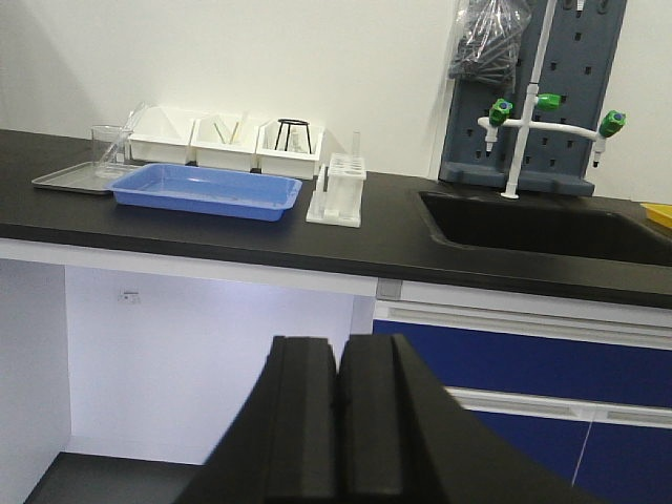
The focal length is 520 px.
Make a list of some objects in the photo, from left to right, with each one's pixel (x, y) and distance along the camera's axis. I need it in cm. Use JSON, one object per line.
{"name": "metal tray", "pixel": [87, 177], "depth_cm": 104.7}
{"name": "white plastic bin", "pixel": [161, 133], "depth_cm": 143.6}
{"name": "blue plastic tray", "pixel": [166, 186], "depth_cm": 107.9}
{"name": "white plastic bin", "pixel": [218, 140], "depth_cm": 135.7}
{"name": "white plastic bin", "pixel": [297, 162], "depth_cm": 126.3}
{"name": "clear plastic bag", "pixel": [486, 48], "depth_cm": 130.0}
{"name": "white lab faucet", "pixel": [498, 118], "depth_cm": 109.6}
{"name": "black sink", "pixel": [506, 225], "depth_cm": 130.2}
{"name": "dark gray drying rack", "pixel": [582, 47], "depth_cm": 134.6}
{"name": "yellow plastic tray", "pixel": [662, 214], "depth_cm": 121.5}

